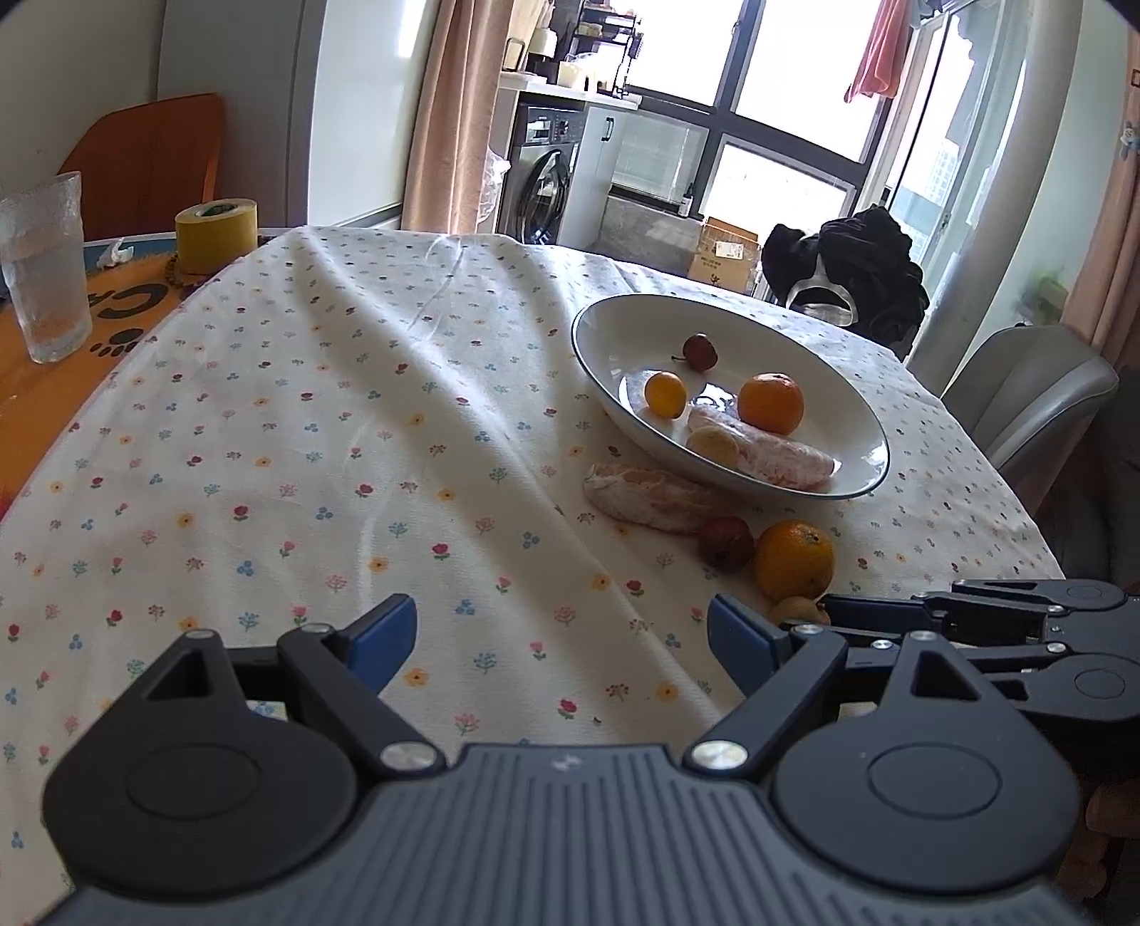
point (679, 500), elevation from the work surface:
0.020m.
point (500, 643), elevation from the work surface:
0.000m.
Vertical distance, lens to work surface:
0.167m.
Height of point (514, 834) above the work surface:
0.108m.
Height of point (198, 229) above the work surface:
0.034m.
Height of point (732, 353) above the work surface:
0.017m.
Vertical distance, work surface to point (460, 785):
0.103m.
